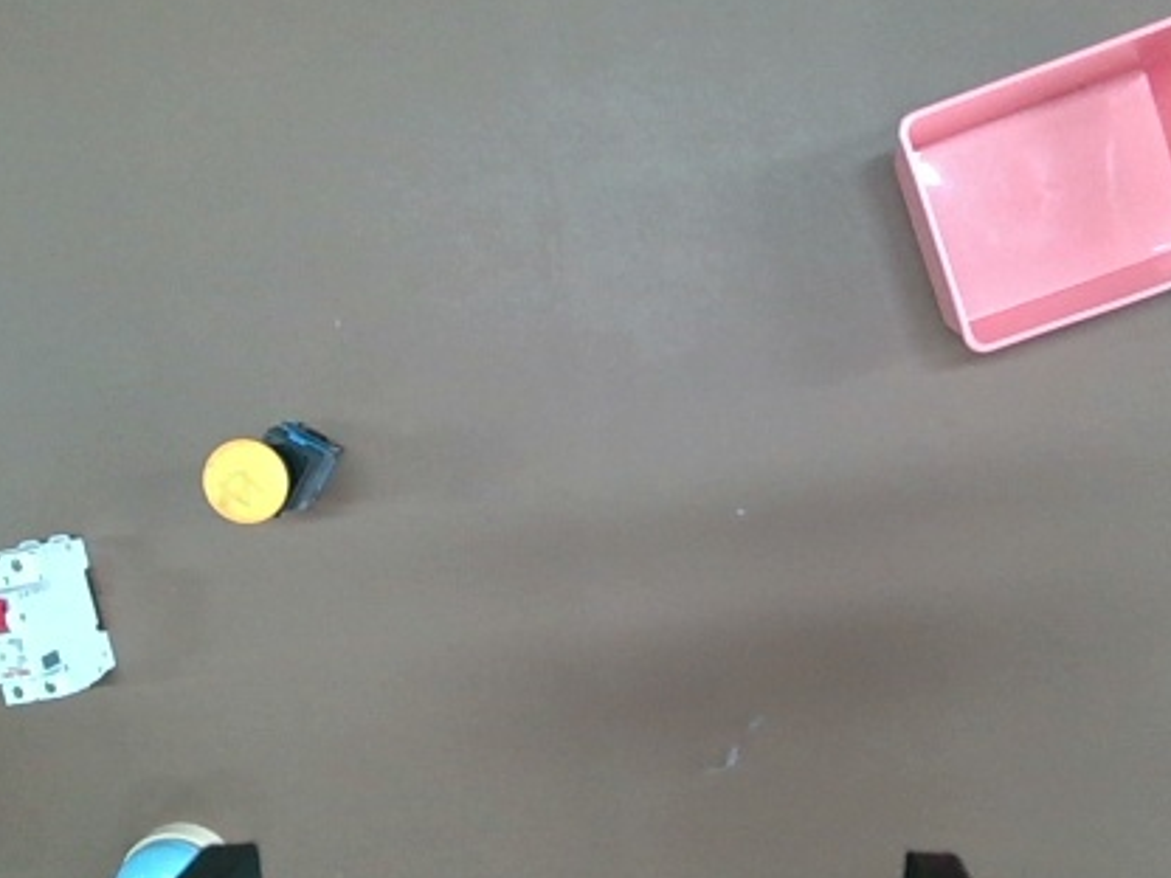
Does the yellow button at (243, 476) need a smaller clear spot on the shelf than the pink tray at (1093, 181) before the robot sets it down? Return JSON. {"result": "yes"}
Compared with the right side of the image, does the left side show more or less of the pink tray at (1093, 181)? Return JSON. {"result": "less"}
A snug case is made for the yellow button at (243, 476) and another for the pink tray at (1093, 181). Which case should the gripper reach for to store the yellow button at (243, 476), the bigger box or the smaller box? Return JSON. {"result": "the smaller box"}
